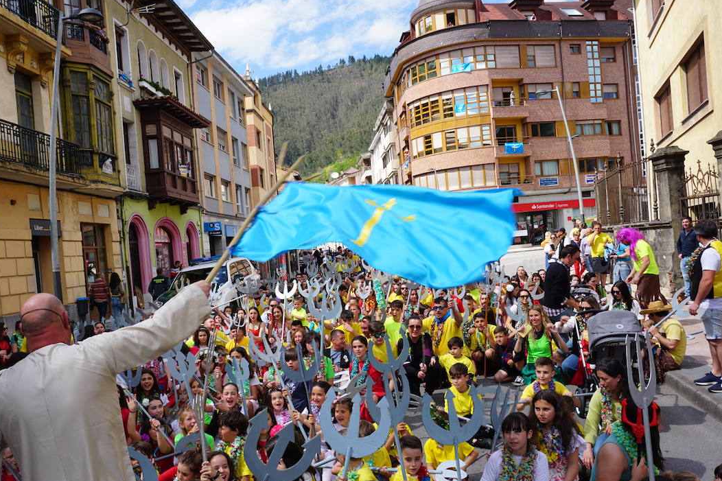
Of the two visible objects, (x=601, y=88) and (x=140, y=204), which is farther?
(x=601, y=88)

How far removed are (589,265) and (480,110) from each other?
36.3m

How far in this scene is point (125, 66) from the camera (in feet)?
84.0

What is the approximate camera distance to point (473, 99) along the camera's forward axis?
165 ft

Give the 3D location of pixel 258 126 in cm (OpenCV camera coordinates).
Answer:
(-720, -796, 4777)

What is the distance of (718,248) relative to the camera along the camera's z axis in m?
7.96

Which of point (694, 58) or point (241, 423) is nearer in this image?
point (241, 423)

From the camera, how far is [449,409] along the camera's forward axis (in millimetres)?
4552

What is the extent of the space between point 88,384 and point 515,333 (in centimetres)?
821

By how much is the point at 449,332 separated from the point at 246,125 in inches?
1489

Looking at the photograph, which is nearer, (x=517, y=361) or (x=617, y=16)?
(x=517, y=361)

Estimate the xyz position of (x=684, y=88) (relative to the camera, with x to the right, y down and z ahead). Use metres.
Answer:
(9.35, -4.39, 20.36)

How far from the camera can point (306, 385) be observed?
633cm

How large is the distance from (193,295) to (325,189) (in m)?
2.61

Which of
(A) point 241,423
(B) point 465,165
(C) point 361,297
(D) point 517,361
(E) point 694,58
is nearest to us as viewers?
(A) point 241,423

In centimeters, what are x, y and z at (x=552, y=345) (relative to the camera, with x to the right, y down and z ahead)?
(241, 133, 865)

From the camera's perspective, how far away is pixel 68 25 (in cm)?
2070

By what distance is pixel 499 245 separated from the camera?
14.8ft

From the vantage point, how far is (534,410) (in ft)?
16.3

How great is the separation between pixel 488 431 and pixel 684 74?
55.5 ft

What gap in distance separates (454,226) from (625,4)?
61998 millimetres

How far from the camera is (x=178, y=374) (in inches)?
262

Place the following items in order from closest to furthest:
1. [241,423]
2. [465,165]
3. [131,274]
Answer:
[241,423] → [131,274] → [465,165]
